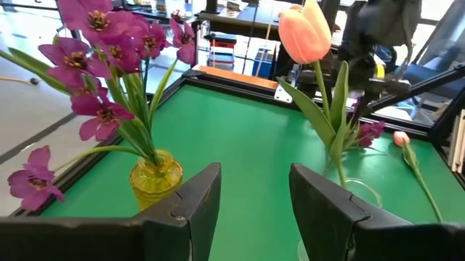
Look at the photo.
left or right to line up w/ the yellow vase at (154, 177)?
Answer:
left
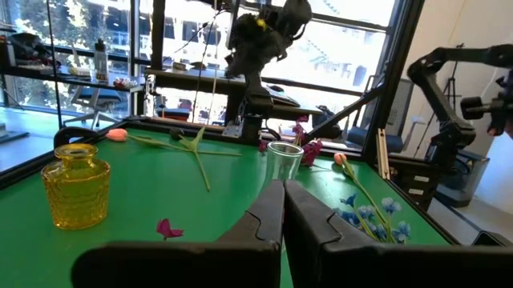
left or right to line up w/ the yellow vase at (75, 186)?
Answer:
left
